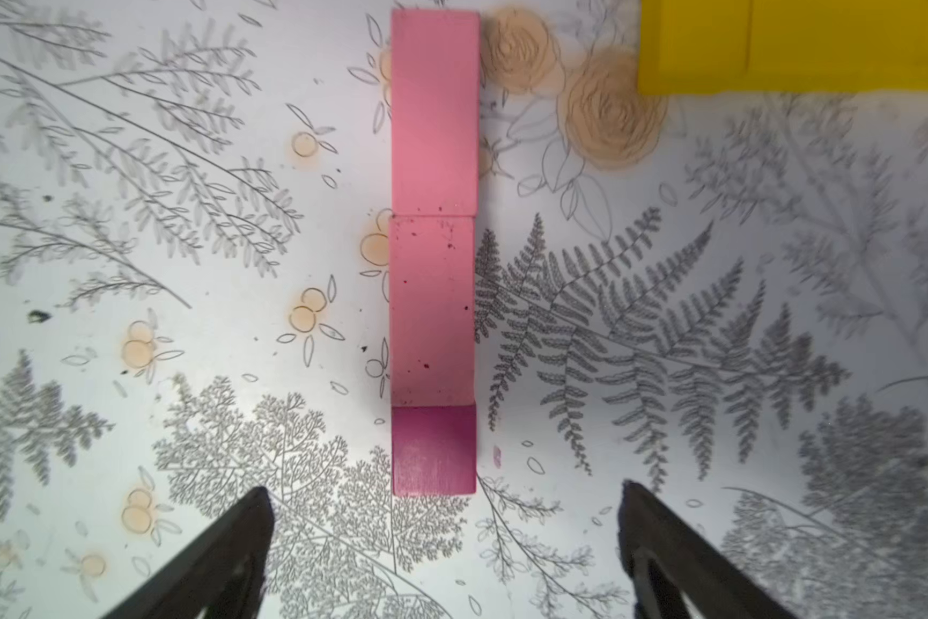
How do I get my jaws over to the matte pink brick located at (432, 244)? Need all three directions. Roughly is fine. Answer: left by 0 cm, then up by 5 cm, then forward by 5 cm
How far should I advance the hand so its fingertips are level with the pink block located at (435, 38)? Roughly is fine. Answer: around 8 cm
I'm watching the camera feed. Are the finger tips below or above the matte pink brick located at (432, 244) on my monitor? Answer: below
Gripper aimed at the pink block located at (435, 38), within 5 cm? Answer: no
